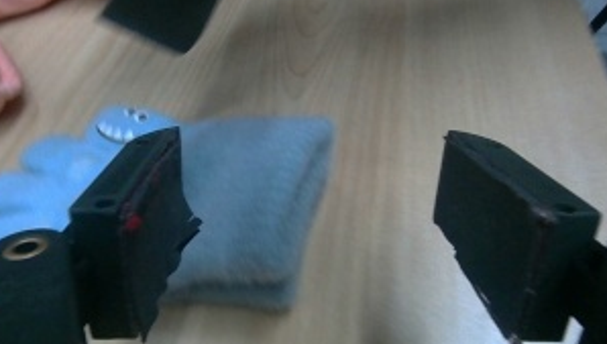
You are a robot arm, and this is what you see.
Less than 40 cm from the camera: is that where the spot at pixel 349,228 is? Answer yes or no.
Yes

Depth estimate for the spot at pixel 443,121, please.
17.9 cm

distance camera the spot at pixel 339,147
17.6 cm

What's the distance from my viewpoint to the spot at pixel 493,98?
18.4 cm

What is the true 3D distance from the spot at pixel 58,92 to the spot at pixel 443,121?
18.7 cm

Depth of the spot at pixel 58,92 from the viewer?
21.8 cm

